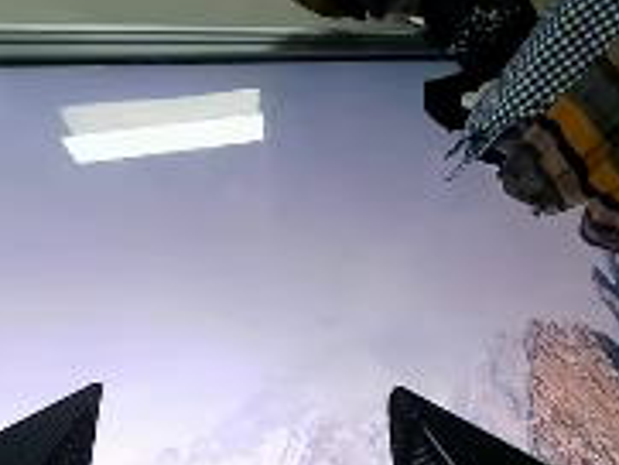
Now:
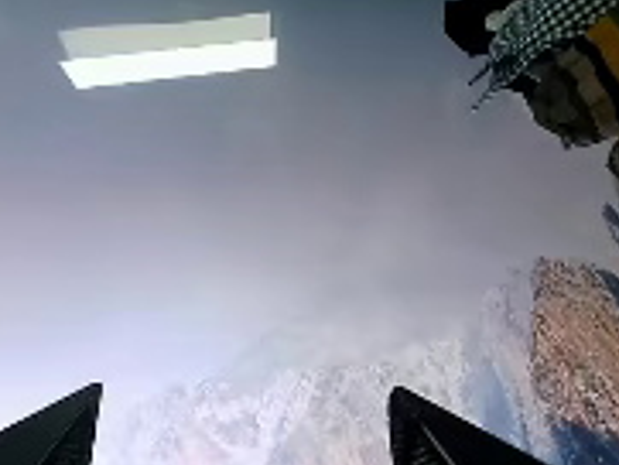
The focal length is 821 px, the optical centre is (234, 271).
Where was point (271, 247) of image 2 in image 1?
[263, 312]
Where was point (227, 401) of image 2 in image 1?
[219, 462]
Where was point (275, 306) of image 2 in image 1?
[266, 368]
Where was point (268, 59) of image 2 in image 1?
[257, 134]
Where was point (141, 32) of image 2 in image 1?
[138, 111]
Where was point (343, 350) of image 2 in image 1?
[334, 410]
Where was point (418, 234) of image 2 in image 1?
[408, 297]
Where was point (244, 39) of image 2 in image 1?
[234, 114]
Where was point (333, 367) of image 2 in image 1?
[323, 428]
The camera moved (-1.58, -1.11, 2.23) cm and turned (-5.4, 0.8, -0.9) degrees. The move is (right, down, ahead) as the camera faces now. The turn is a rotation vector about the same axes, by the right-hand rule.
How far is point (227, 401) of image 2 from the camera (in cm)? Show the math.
In image 1: (219, 462)
Lens distortion: small
Corrected for the turn = (219, 462) rotated by (5.4, -0.8, 0.9) degrees = (206, 382)
Shift in x = 206 - 227 = -21 px
Pixels from centre = 206 - 234 = -28 px
Depth = (focal length * move right - pixels from centre * move ahead) / shift = (821 * (-1.58) - (-28) * 2.23) / (-21) = (-1297.18 - (-62.44)) / (-21) = -1234.74 / (-21) = 58.8 cm
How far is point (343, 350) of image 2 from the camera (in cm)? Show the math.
In image 1: (334, 410)
Lens distortion: small
Corrected for the turn = (334, 410) rotated by (5.4, -0.8, 0.9) degrees = (320, 333)
Shift in x = 320 - 343 = -23 px
Pixels from centre = 320 - 234 = 86 px
Depth = (focal length * move right - pixels from centre * move ahead) / shift = (821 * (-1.58) - 86 * 2.23) / (-23) = (-1297.18 - 191.78) / (-23) = -1488.96 / (-23) = 64.7 cm
